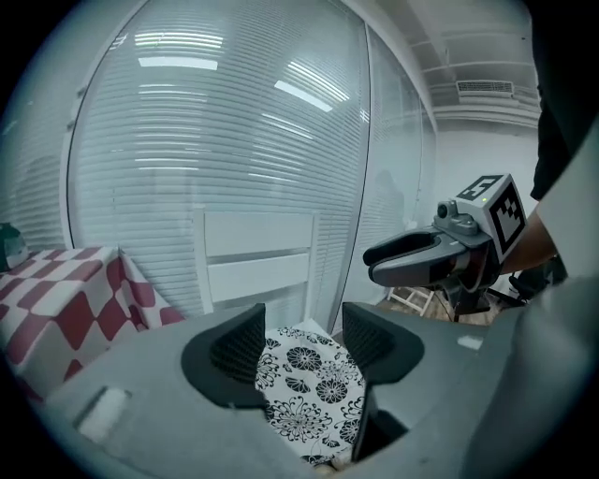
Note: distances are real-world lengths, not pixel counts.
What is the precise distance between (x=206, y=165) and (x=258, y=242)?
9.93 inches

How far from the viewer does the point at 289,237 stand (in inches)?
16.32

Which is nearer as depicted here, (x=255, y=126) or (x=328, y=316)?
(x=255, y=126)

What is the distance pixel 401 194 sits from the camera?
0.925 meters

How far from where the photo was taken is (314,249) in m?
0.481

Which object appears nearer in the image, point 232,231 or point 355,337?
point 355,337

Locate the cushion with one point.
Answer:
[309,393]

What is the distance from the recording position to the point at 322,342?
0.416 meters

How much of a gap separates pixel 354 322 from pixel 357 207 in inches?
26.49

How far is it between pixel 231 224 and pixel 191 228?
128 mm

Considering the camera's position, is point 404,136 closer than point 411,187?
Yes

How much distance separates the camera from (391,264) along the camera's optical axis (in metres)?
0.118

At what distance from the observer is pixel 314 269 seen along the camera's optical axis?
0.502 meters

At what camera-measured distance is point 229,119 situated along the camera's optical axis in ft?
0.972

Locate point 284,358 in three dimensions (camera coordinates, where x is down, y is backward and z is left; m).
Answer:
(0.374, -0.349, 0.051)

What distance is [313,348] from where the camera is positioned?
394 millimetres

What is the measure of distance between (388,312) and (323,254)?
588 millimetres

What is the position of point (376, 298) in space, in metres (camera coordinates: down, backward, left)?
(0.614, -1.219, -0.735)
